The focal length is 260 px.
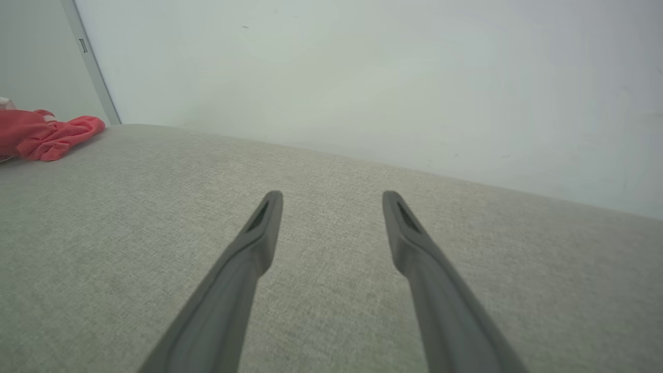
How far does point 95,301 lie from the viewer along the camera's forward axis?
5.53 inches

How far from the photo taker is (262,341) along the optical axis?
4.83 inches

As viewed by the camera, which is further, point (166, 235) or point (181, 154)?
point (181, 154)

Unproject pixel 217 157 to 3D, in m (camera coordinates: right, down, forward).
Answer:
(-0.141, -0.033, 0.320)

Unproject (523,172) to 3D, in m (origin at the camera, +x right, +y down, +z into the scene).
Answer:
(0.312, -0.018, 0.395)

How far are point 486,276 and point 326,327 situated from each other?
0.104 metres

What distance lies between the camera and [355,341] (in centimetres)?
12.2

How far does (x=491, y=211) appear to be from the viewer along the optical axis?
0.221 metres

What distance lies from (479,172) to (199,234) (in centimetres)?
42.8

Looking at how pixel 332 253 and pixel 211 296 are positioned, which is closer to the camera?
pixel 211 296

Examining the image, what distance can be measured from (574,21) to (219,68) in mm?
615

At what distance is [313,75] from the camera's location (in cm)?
47.4

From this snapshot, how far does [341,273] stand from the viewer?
6.21 inches

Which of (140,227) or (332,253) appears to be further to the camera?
(140,227)

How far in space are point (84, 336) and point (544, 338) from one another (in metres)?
0.237

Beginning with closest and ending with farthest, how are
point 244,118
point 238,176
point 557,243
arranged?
point 557,243
point 238,176
point 244,118

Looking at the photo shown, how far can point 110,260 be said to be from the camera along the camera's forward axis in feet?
0.548

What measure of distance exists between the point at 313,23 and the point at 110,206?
15.81 inches

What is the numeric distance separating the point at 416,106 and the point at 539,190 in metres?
0.241

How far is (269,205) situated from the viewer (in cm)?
9.7

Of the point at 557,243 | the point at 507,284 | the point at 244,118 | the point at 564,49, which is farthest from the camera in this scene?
the point at 244,118

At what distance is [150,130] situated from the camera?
0.450 m

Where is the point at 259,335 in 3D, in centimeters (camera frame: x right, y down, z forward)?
(-3.5, 7.6, 12.5)
